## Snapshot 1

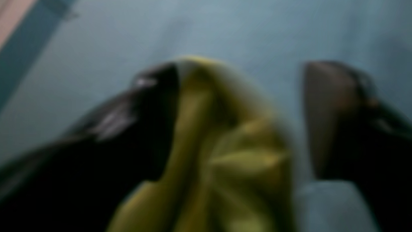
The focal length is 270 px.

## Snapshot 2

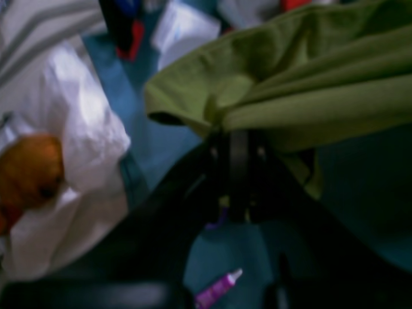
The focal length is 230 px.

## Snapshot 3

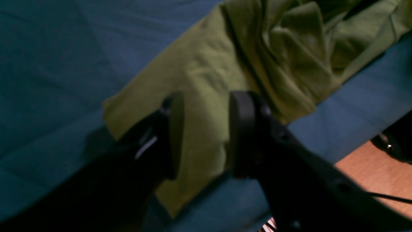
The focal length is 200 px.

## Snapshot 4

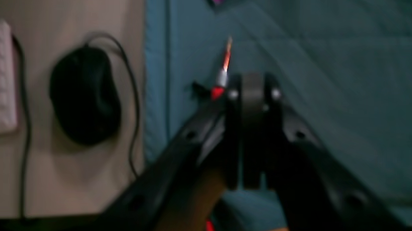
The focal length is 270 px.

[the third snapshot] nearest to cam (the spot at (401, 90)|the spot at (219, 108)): The spot at (219, 108).
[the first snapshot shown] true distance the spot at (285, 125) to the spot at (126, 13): 26.8 cm.
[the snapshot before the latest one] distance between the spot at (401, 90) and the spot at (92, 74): 33.0 cm.
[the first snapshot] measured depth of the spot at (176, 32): 32.7 cm.
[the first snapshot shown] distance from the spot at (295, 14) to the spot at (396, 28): 9.6 cm.
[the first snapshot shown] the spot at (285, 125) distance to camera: 22.6 cm.
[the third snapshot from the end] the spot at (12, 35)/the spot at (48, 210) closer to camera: The spot at (48, 210).
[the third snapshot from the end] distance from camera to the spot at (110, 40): 38.9 cm.
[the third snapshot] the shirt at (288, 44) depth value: 15.6 cm.
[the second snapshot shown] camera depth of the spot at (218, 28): 31.9 cm.
